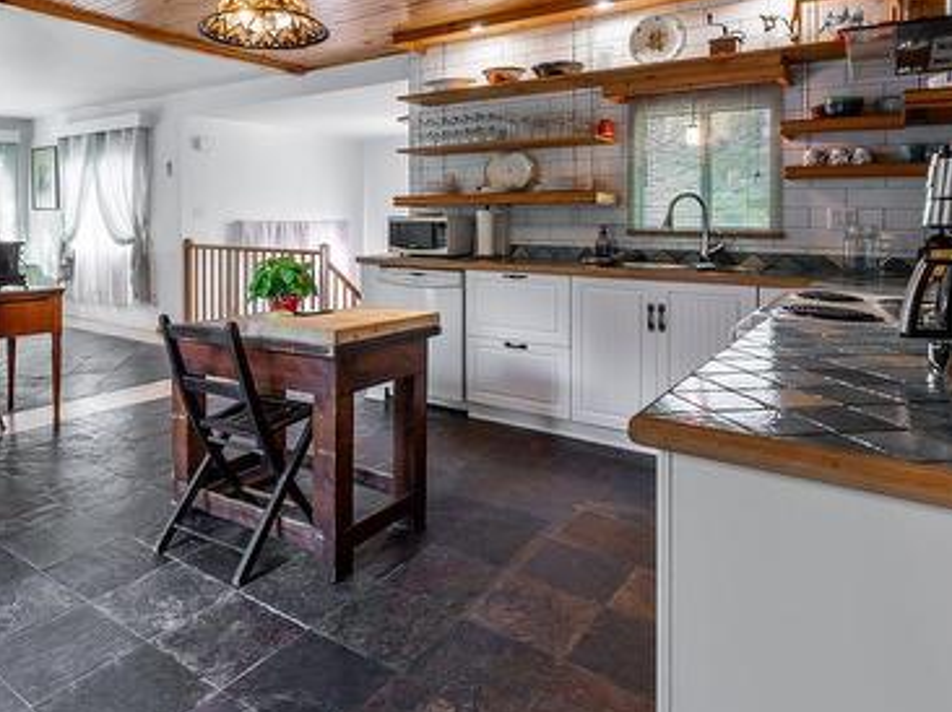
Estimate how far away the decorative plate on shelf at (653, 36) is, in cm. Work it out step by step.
Endpoints: (628, 38), (685, 38)
Real size ≈ 32.5 cm
Apparent size = 685 − 628 = 57 px
Focal length ≈ 710 px
Depth = focal length × real size / apparent size = 710 × 32.5 / 57 = 404.8 cm
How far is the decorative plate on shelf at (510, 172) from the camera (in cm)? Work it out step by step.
Endpoints: (484, 172), (537, 172)
Real size ≈ 34.7 cm
Apparent size = 537 − 484 = 53 px
Depth = focal length × real size / apparent size = 710 × 34.7 / 53 = 464.8 cm
